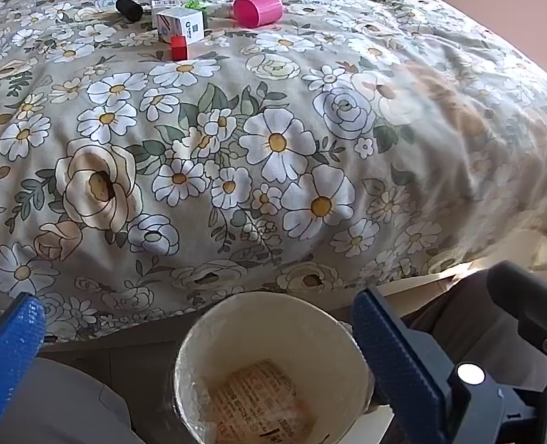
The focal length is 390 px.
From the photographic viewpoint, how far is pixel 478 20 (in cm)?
133.2

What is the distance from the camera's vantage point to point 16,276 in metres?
0.332

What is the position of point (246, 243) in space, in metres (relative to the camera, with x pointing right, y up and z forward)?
(-0.028, -0.022, 0.392)

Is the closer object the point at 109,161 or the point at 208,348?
the point at 109,161

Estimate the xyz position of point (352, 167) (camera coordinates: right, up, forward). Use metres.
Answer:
(0.082, 0.054, 0.387)

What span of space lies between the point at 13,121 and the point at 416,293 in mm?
857

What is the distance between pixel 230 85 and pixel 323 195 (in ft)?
0.505

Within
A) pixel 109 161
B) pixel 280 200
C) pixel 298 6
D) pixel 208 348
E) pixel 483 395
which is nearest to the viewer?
pixel 483 395

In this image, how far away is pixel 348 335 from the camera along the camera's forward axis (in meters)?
0.499

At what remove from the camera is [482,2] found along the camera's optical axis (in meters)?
1.266

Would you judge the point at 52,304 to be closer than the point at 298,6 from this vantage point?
Yes

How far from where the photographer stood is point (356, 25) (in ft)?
1.929

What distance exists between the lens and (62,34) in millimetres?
521

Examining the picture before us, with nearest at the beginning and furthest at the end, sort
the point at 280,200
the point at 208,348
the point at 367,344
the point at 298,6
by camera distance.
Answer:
the point at 367,344 < the point at 280,200 < the point at 208,348 < the point at 298,6

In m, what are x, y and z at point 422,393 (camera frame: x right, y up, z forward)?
(0.036, -0.040, 0.078)

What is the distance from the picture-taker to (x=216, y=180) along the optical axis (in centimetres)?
36.1

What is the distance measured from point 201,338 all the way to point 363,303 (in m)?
0.443

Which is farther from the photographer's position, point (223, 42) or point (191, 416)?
point (223, 42)

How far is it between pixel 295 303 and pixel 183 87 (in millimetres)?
325

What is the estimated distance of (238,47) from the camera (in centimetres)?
47.4

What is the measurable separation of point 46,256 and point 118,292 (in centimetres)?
9.7

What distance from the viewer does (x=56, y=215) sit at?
1.062 ft

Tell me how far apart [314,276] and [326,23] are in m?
0.398
